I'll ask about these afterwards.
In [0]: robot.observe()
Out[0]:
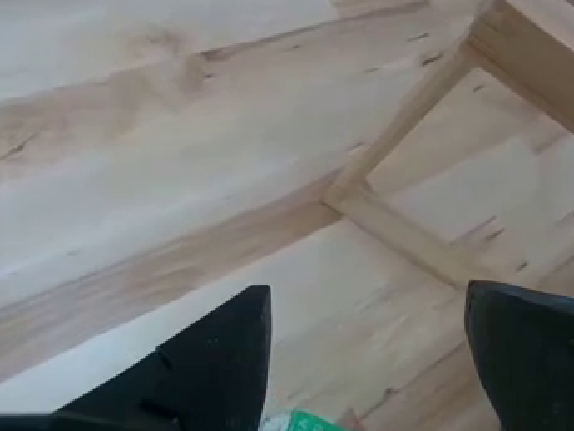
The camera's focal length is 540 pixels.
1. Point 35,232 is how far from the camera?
26.7 centimetres
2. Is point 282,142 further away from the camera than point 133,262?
Yes
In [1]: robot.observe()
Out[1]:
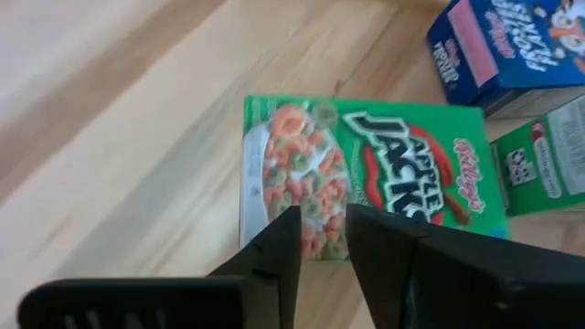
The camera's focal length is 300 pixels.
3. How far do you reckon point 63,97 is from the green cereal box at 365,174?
17.4 centimetres
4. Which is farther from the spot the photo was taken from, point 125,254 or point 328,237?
Point 125,254
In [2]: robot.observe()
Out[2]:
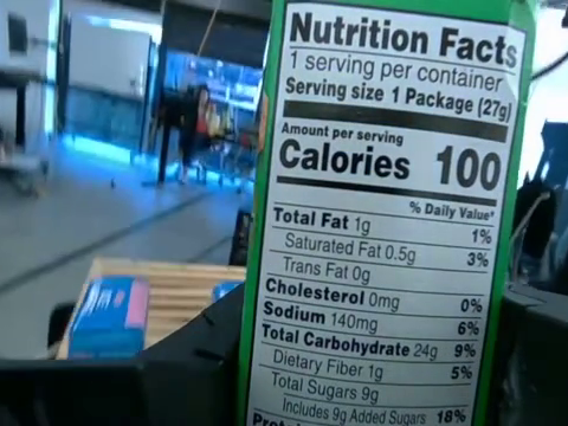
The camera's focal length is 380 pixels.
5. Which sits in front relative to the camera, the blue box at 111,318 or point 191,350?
Point 191,350
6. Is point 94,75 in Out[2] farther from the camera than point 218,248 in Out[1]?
Yes
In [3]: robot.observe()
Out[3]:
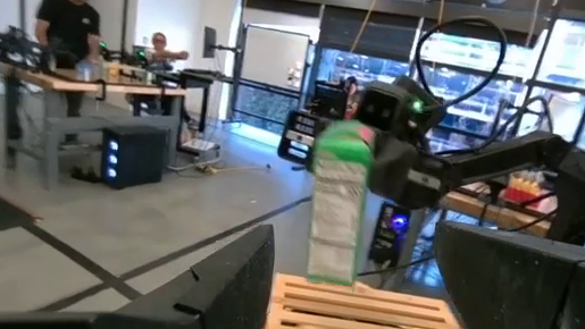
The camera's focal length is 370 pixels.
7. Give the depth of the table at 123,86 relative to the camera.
299.9 centimetres
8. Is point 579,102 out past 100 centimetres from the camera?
Yes
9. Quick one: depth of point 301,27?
435.0 centimetres
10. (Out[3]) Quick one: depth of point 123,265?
212.5 centimetres
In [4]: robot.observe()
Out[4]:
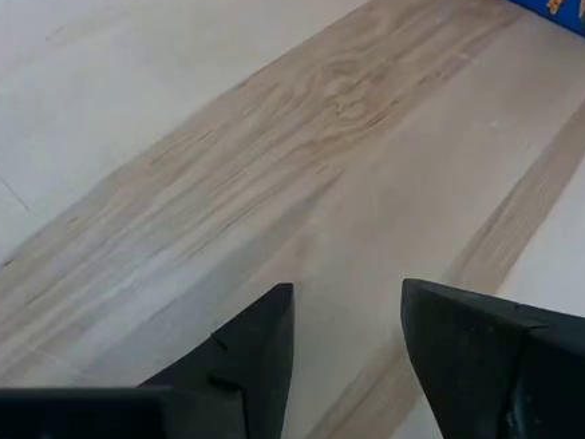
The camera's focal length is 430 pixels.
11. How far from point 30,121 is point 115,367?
7.6 centimetres
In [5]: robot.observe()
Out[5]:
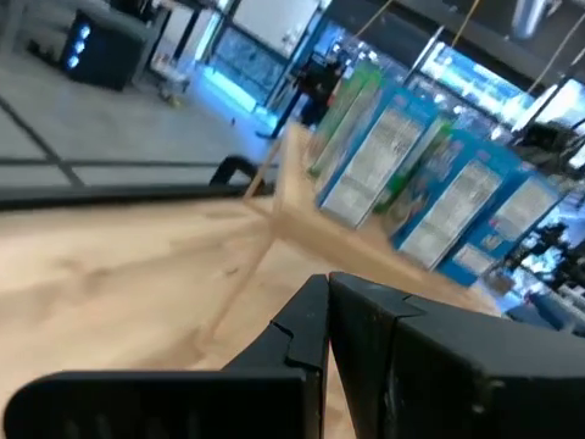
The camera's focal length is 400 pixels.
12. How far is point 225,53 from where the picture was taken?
441.8 centimetres
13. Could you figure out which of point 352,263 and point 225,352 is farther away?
Point 225,352
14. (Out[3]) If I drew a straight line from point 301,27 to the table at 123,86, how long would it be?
220.7 centimetres
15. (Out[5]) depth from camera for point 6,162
174.3 centimetres
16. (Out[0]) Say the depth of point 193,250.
29.0 centimetres
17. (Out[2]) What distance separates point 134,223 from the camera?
338.5 centimetres
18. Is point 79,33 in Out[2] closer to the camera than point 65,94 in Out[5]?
No
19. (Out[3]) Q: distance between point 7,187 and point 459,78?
415.4 centimetres
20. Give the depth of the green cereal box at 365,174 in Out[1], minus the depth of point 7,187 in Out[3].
-269.0 centimetres
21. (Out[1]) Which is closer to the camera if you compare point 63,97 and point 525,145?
Point 525,145
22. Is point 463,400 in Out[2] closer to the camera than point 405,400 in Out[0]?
Yes
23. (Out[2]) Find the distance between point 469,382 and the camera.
5.9 centimetres
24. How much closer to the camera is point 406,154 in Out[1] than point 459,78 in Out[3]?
369.9 centimetres
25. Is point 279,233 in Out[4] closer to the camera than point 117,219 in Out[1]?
Yes
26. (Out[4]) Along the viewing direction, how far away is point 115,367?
10.6 centimetres
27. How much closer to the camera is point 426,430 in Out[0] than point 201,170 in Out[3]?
376.4 centimetres
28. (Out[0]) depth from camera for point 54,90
30.1 centimetres
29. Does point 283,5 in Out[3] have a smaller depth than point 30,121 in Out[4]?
No
